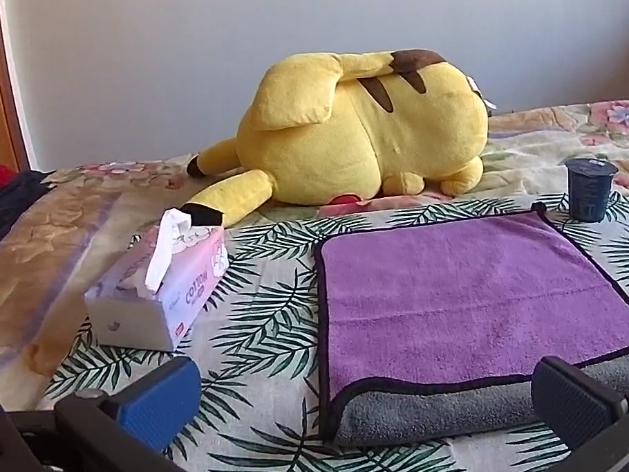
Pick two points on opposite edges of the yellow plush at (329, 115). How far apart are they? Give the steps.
Actual span ≈ 21.5 cm
Opposite edges: (321, 53), (340, 196)
Span in pixels = √((340 − 321)² + (196 − 53)²) = 144 px
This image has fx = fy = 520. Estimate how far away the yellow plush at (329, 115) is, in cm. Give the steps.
Depth = focal length × actual span / span in pixels = 520 × 21.5 / 144 = 77.6 cm
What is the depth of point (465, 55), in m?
1.694
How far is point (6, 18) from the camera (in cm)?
141.6
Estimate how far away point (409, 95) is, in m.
0.740
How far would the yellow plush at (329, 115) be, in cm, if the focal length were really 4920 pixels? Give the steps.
Depth = focal length × actual span / span in pixels = 4920 × 21.5 / 144 = 734.6 cm
